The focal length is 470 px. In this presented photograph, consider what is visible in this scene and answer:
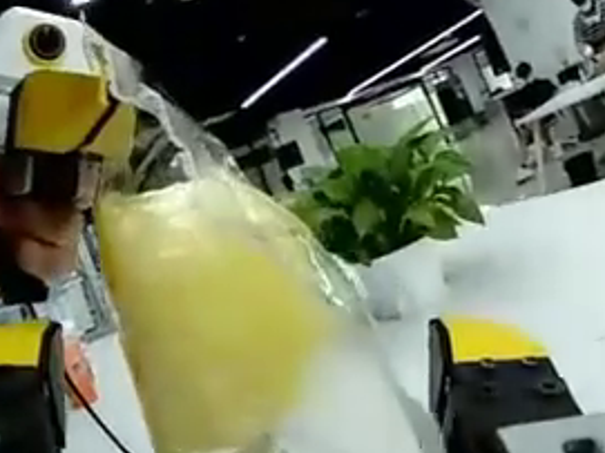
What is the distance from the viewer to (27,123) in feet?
0.451

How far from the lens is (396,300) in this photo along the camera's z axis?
0.821 metres

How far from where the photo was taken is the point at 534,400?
83 millimetres

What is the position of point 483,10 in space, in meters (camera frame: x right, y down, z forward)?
(2.240, -2.445, 4.894)

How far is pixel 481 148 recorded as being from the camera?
16.512 feet

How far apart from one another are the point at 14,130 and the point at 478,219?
31.08 inches

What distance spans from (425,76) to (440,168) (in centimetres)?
473.1

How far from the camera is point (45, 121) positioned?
13.5 cm

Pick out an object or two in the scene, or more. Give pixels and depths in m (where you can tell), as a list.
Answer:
- potted green plant (391,197): 0.770 m
- yellow silicone block (206,313)
- clear plastic bag (311,418)

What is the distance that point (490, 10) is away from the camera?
481.9cm

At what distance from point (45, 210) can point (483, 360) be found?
0.686 feet

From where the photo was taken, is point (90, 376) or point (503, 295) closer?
point (503, 295)

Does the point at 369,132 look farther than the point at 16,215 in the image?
Yes

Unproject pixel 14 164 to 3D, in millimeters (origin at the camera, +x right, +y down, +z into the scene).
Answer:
(-115, -21, 163)

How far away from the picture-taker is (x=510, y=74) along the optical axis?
16.301 ft

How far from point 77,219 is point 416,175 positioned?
0.626m

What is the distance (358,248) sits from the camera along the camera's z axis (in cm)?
80.9

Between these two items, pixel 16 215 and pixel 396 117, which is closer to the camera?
pixel 16 215
